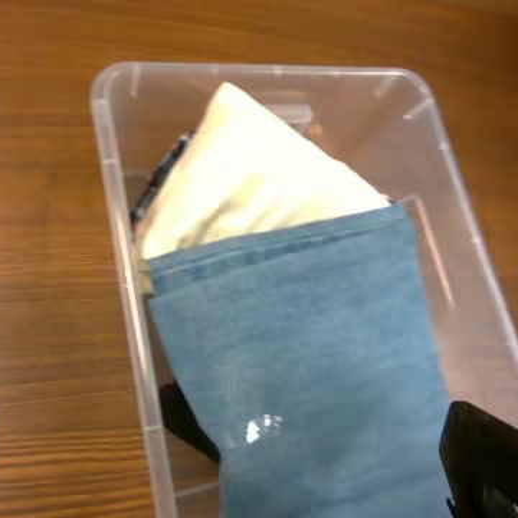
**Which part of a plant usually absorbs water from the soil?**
The roots usually absorb water from the soil.

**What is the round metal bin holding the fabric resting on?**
The bin is rectangular clear plastic, on a wooden surface.

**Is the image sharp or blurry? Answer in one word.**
Blurry

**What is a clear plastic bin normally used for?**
It is normally used for storing and organizing items.

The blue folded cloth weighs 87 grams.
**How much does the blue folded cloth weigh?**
The blue folded cloth weighs 87 grams.

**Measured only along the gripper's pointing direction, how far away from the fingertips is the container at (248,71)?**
around 296 millimeters

